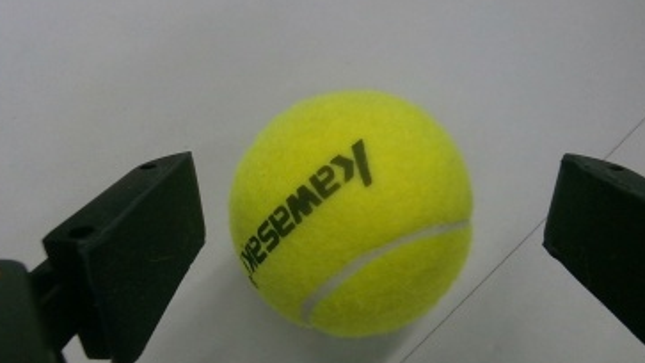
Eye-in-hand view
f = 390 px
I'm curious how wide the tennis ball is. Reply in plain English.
56 mm, roughly.
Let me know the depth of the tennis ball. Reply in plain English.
Maybe 76 mm.
